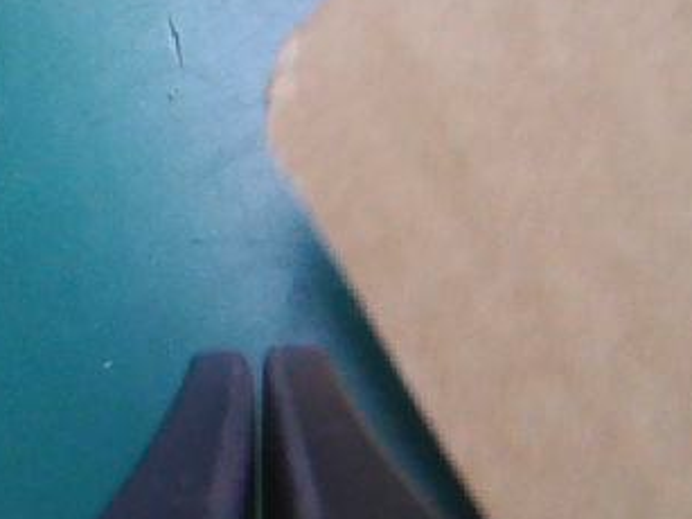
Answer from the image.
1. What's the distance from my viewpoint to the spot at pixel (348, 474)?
Around 3.6 inches
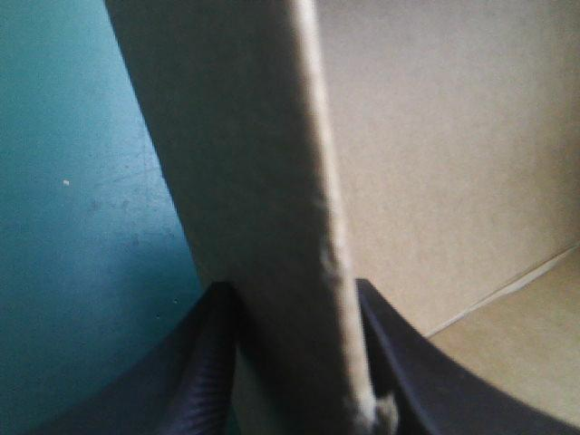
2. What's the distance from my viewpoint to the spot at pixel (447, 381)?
Around 2.8 inches
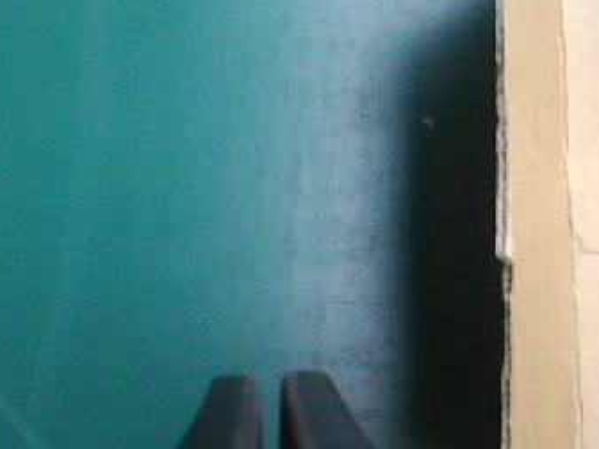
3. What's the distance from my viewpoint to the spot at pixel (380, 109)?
Around 10.7 inches
